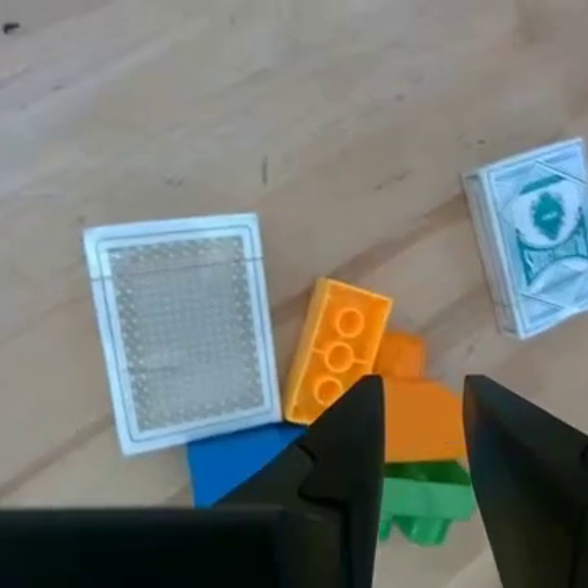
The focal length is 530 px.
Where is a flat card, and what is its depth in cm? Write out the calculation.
Position in the image: (183, 329)
Endpoints: (168, 219), (204, 437)
Apparent size = √((204 - 168)² + (437 - 219)²) = 221 px
Real size ≈ 8.9 cm
Depth = focal length × real size / apparent size = 530 × 8.9 / 221 = 21.3 cm
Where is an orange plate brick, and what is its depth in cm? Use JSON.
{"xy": [337, 347], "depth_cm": 23.5}
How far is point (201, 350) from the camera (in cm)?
21.4
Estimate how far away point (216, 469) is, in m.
0.211
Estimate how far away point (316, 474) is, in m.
0.065
